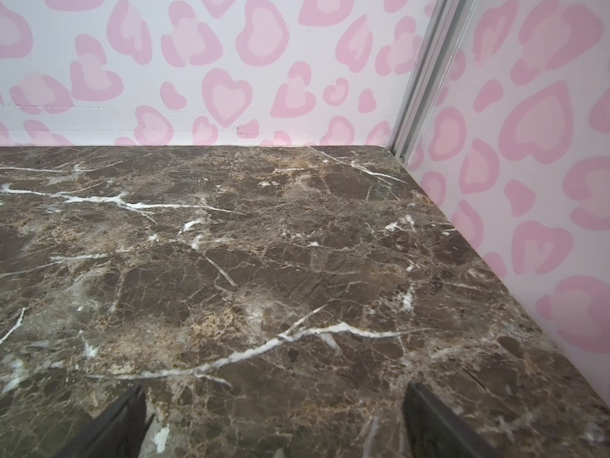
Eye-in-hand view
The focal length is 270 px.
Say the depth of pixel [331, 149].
Approx. 16.9 inches
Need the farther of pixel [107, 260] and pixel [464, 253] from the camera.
Pixel [464, 253]
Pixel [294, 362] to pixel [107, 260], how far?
Approx. 7.2 inches
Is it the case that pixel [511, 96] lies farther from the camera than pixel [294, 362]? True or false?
True
